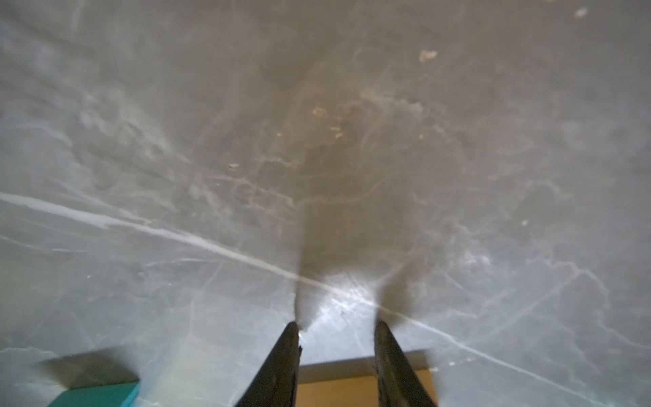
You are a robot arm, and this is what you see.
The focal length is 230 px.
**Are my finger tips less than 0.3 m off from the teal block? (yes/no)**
Yes.

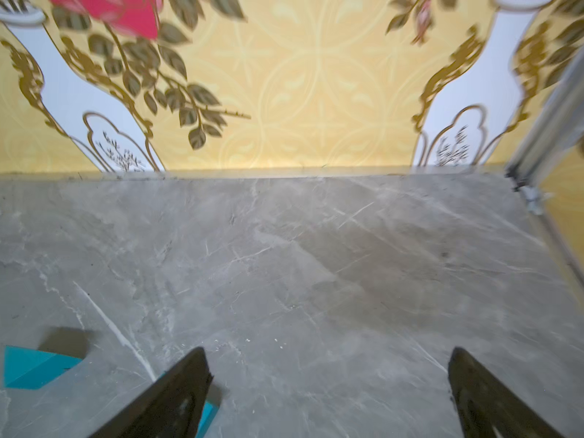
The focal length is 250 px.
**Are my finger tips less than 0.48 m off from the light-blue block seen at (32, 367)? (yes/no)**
Yes.

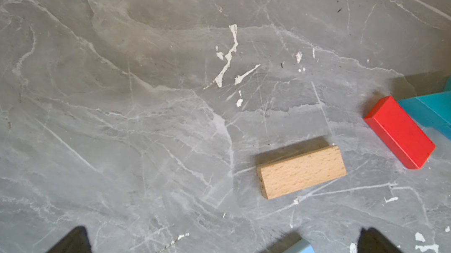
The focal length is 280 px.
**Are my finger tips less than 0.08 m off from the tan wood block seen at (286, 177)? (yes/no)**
No.

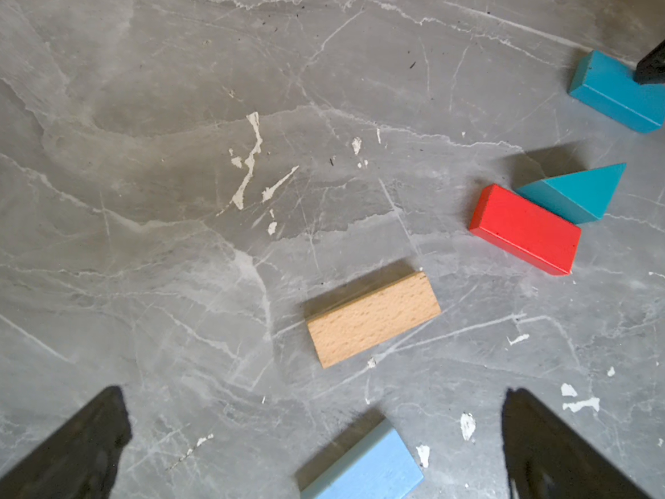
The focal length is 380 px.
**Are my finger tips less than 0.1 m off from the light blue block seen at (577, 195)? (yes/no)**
No.

